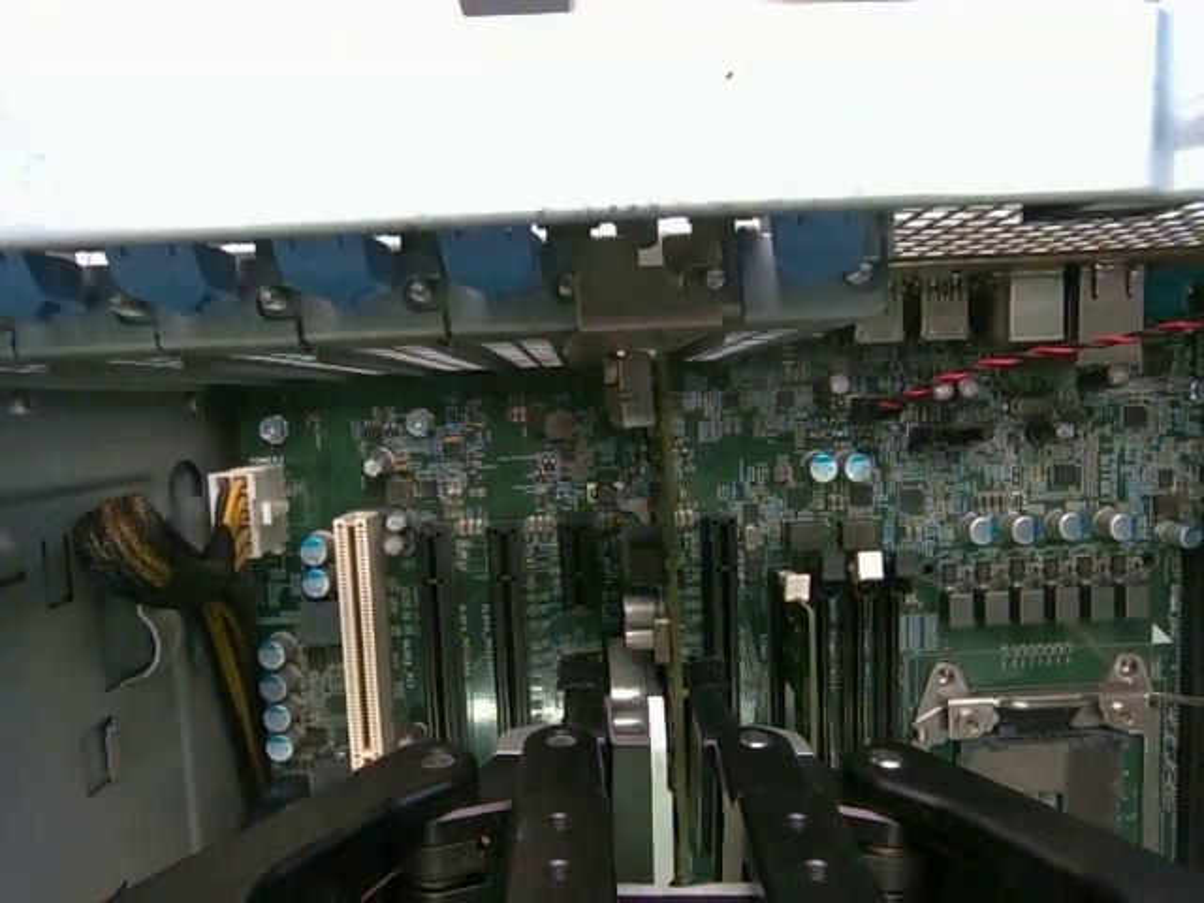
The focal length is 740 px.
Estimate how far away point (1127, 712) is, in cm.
21.7
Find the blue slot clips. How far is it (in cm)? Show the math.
Location: (471, 254)
Edge pixels: (444, 263), (539, 258)
Size in pixels = sqrt((539 - 444)^2 + (263 - 258)^2) = 95 px
True size ≈ 1.2 cm
Distance = focal length * true size / size in pixels = 740 * 1.2 / 95 = 9.3 cm
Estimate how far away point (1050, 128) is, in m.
0.06
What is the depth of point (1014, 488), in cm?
21.6
